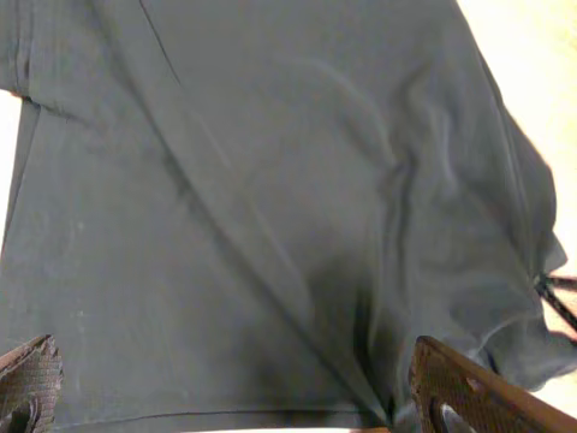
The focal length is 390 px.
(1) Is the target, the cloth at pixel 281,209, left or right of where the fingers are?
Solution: Confirmed: right.
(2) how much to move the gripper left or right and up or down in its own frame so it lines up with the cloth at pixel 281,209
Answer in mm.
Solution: You'd move 36 mm right and 65 mm down.
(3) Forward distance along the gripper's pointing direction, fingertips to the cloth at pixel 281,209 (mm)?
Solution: It's 224 mm.
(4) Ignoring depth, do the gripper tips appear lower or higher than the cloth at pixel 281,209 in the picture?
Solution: In the picture, the gripper tips appear lower than the cloth at pixel 281,209.
